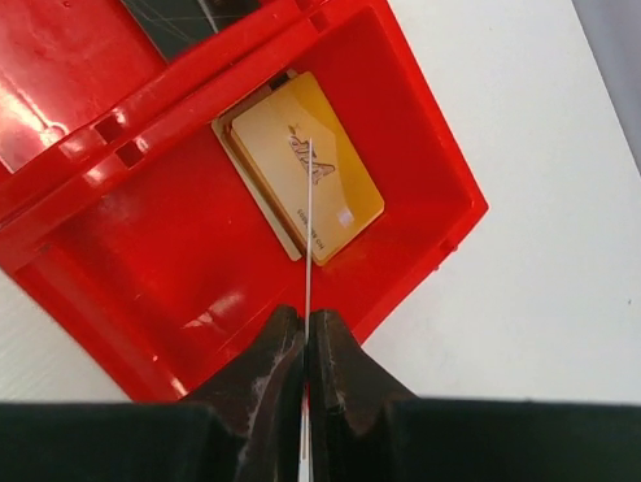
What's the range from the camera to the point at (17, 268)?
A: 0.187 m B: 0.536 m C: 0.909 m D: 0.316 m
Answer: A
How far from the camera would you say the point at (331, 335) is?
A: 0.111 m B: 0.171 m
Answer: A
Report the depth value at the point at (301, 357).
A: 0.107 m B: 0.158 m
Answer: A
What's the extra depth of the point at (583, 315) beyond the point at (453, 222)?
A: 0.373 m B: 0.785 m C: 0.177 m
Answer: C
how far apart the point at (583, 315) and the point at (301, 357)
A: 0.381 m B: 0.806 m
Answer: A
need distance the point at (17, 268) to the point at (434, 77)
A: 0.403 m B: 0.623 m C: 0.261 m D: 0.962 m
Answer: C
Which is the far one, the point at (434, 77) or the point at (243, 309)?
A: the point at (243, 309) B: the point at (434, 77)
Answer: B
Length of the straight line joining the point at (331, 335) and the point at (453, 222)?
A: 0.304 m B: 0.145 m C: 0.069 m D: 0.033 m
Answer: B
